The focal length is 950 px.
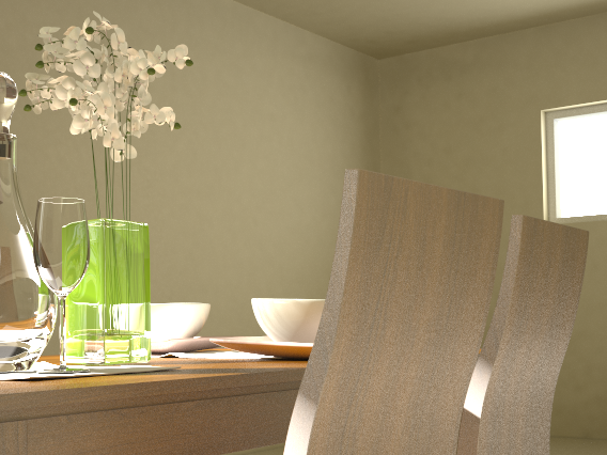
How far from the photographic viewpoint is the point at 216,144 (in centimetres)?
612

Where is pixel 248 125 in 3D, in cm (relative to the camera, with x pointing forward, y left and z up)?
(641, 37, 68)

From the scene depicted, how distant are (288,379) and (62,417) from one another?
1.30 feet

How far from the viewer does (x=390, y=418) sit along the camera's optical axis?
113 centimetres

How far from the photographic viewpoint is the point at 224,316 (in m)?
6.06

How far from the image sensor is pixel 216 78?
20.3ft

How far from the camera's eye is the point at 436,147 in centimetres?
749

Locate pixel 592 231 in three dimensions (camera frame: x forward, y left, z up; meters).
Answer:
(6.71, -2.04, -0.03)

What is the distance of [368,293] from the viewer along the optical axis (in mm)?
1028

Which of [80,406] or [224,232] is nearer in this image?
[80,406]

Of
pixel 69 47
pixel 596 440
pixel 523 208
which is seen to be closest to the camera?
pixel 69 47

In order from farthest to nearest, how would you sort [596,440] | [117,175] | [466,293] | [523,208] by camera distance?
[523,208] → [596,440] → [117,175] → [466,293]

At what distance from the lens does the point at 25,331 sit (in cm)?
128

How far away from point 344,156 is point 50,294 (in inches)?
240

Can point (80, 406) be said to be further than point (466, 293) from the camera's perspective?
No

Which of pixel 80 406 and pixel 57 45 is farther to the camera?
pixel 57 45

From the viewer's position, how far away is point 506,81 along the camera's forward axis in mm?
7184

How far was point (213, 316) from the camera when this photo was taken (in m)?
5.97

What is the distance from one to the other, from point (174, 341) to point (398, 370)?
35.0 inches

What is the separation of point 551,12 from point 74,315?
578 cm

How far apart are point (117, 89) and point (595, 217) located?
18.3 ft

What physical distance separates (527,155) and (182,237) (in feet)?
9.05

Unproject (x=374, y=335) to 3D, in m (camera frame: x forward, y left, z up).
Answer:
(1.06, -0.08, -0.12)
